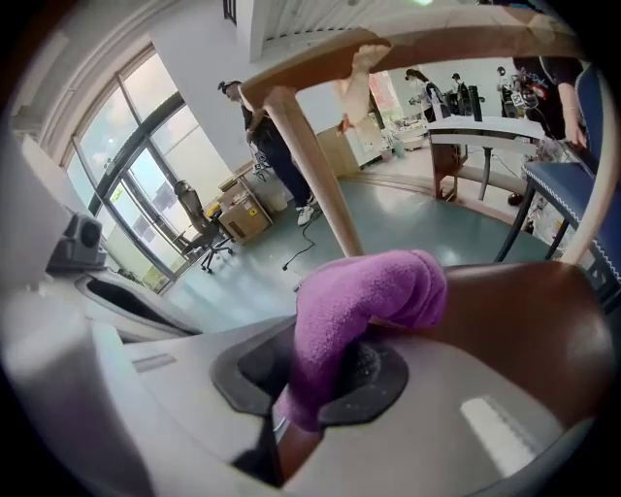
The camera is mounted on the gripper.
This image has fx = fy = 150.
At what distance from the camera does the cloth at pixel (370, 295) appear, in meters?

approximately 0.064 meters

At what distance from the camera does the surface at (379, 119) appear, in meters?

approximately 2.453 meters

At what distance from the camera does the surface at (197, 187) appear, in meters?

approximately 2.009 meters

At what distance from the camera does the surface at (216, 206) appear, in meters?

approximately 2.020 meters

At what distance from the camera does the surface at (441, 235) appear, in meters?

approximately 0.594 meters

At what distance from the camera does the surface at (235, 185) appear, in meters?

approximately 1.782 meters

